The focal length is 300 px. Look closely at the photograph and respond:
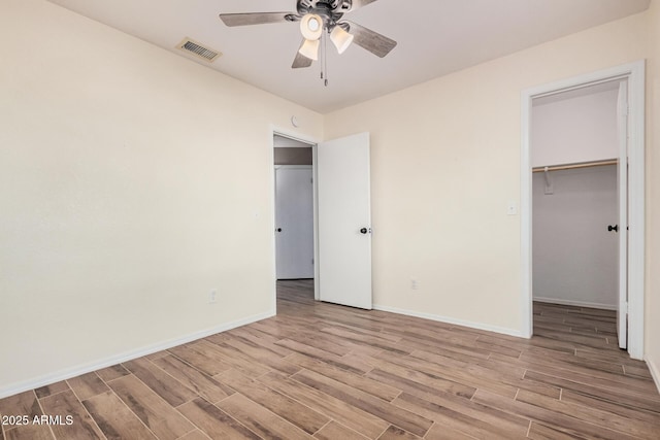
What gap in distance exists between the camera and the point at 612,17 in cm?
223

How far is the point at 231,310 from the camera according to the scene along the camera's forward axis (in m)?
3.07

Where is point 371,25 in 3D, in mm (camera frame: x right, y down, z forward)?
(316, -1475, 2305)

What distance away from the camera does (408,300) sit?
11.2ft

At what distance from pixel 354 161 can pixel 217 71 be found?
1759 mm

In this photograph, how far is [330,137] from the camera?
4.16 m

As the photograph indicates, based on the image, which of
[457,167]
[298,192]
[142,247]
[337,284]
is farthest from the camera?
[298,192]

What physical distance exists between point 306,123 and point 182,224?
6.80ft

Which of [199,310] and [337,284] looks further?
[337,284]

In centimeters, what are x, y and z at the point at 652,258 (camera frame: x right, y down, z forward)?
(217, 26, 205)

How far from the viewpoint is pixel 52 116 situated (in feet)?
6.68

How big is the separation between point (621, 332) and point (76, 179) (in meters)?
4.22

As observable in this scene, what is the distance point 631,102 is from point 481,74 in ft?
3.77

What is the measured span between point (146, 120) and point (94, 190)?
694 millimetres

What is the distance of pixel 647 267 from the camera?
2.15 m

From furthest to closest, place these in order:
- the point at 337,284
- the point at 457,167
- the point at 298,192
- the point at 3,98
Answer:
1. the point at 298,192
2. the point at 337,284
3. the point at 457,167
4. the point at 3,98

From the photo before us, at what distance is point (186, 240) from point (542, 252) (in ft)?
13.9

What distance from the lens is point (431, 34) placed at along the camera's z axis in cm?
241

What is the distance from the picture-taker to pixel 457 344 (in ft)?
8.39

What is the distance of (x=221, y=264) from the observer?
9.81ft

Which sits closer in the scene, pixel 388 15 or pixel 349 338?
pixel 388 15

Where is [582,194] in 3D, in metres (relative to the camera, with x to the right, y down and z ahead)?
(3.07, -0.31, 3.71)

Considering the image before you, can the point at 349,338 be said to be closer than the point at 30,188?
No
